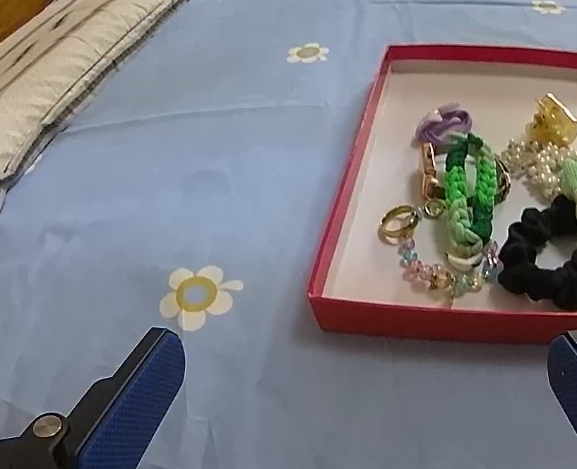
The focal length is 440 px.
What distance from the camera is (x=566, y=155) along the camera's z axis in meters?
0.25

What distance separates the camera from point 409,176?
285mm

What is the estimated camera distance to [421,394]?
0.601ft

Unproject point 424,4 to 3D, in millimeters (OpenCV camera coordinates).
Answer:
(163, -293, 480)

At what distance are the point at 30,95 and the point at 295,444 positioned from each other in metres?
0.49

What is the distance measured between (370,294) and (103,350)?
0.526 ft

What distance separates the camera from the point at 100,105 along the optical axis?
473 mm

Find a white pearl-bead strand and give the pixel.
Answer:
(535,161)

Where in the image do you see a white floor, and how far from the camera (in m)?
(510, 85), 0.335 m

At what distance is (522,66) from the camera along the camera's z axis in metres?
0.34

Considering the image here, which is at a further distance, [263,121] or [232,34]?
[232,34]

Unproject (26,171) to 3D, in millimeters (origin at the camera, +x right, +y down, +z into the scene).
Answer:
(-291, -62, 414)

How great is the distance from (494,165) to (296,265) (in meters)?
0.13

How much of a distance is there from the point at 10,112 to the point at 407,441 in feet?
1.67

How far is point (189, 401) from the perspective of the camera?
0.21 m

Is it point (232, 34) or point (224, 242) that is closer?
point (224, 242)

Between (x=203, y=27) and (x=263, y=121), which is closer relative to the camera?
(x=263, y=121)

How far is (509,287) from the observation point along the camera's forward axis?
0.20m

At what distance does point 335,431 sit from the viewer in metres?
0.18
